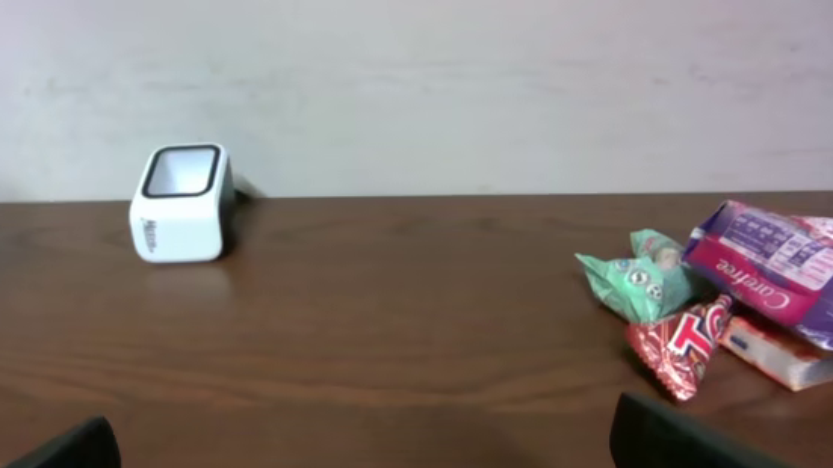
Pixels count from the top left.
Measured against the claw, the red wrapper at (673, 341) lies right.
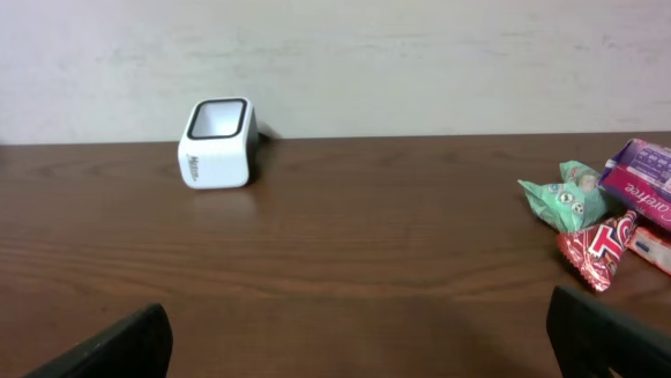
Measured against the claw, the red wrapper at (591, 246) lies right.
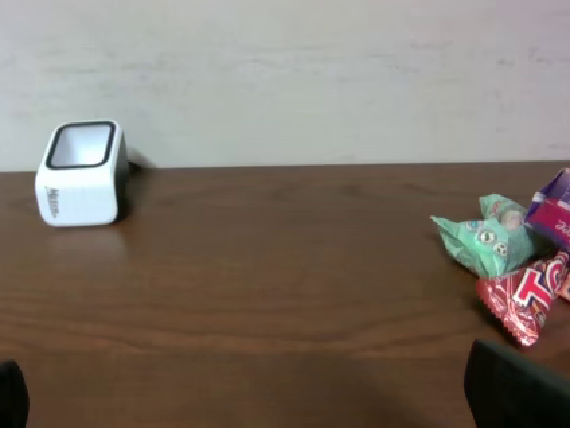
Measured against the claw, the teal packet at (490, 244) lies right.
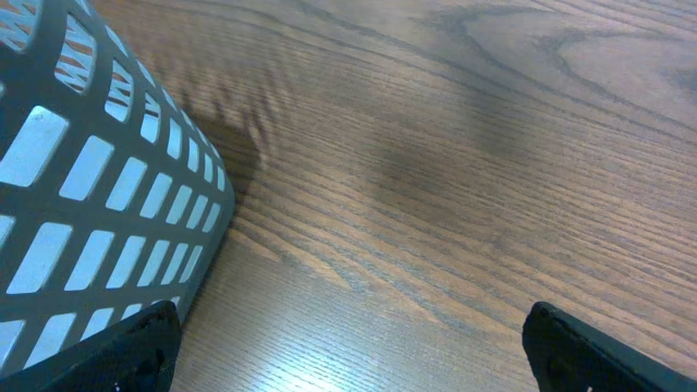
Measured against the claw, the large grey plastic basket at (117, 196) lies left.
